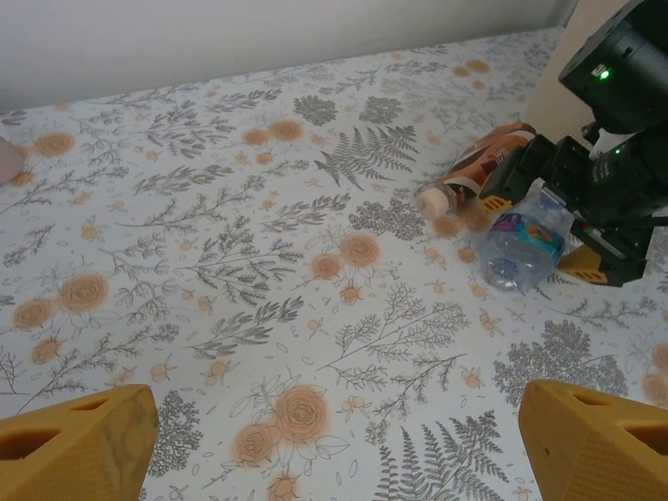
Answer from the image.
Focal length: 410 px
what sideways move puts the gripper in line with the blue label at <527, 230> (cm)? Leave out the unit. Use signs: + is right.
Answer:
18.1
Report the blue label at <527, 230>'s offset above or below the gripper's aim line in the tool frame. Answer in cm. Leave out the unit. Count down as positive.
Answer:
7.5
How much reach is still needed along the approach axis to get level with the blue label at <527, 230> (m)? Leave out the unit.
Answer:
0.288
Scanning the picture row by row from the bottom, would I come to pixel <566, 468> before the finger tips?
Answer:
yes
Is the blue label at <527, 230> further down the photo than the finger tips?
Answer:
no
